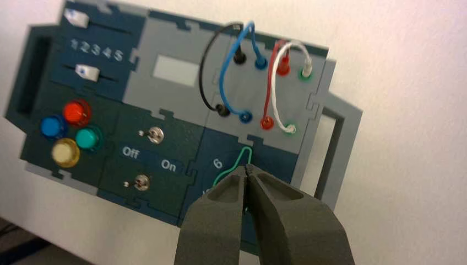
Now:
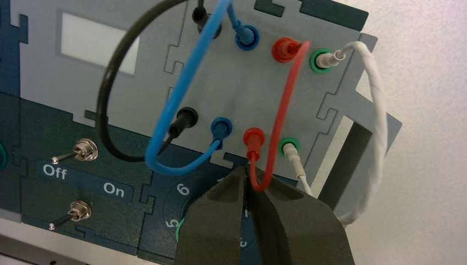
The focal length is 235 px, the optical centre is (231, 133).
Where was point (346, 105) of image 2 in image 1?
[324, 100]
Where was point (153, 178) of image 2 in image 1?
[197, 155]
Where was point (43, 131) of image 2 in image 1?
[130, 123]
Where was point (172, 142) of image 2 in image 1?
[214, 128]
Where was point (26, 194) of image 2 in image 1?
[106, 170]
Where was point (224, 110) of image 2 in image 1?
[247, 105]
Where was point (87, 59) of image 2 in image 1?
[167, 78]
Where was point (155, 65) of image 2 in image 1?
[207, 80]
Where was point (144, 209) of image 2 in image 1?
[188, 181]
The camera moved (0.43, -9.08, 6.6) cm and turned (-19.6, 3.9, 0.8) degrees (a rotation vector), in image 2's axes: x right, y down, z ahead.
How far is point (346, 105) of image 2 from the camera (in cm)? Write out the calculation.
Same point in image 1: (324, 100)
Lens distortion: small
Corrected for the turn = (324, 100) rotated by (19.6, -3.9, -0.8) degrees = (314, 11)
Shift in y = 11 - 105 = -94 px
Pixels from centre = 11 - 133 = -122 px
Depth = (focal length * move down - pixels from centre * move ahead) / shift = (235 * (-9.08) - (-122) * 6.6) / (-94) = (-2133.8 - (-805.2)) / (-94) = -1328.6 / (-94) = 14.1 cm
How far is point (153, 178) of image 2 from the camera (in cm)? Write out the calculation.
Same point in image 1: (197, 155)
Lens distortion: small
Corrected for the turn = (197, 155) rotated by (19.6, -3.9, -0.8) degrees = (179, 74)
Shift in y = 74 - 178 = -104 px
Pixels from centre = 74 - 133 = -59 px
Depth = (focal length * move down - pixels from centre * move ahead) / shift = (235 * (-9.08) - (-59) * 6.6) / (-104) = (-2133.8 - (-389.4)) / (-104) = -1744.4 / (-104) = 16.8 cm
